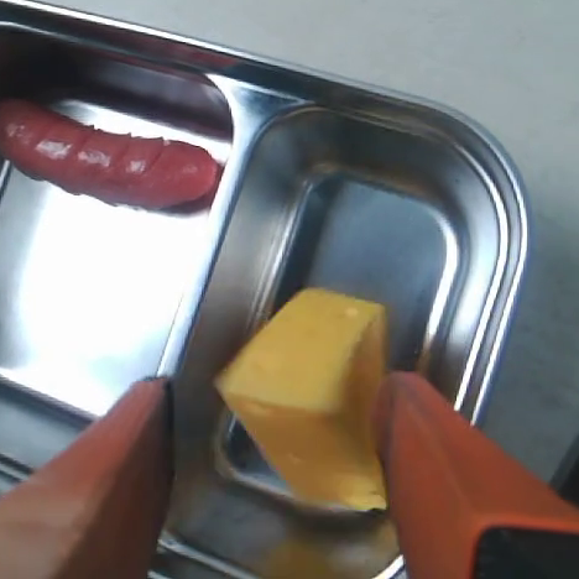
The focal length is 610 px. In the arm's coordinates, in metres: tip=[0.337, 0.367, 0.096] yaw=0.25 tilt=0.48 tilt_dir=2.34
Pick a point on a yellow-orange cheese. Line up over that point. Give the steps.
Yellow-orange cheese: pixel (301, 386)
Spot straight below the gripper: (312, 391)
Gap right in the picture ≈ -0.004 m
Gap up in the picture ≈ 0.000 m
Picture right, in the arm's axes = (cos(yaw), sin(yaw)) = (cos(0.25), sin(0.25)) = (0.969, 0.247)
Picture up, in the arm's axes = (-sin(yaw), cos(yaw)) = (-0.247, 0.969)
Move = gap right · picture right + gap up · picture up = -0.004 · (0.969, 0.247) + 0.000 · (-0.247, 0.969) = (-0.004, -0.001) m
New position = tip + move = (0.337, 0.367) + (-0.004, -0.001) = (0.333, 0.366) m
Length of the move = √((-0.004)² + (-0.001)²) = 0.004 m
Lined up before the move (within 0.02 m)? 0.004 < 0.02, so yes
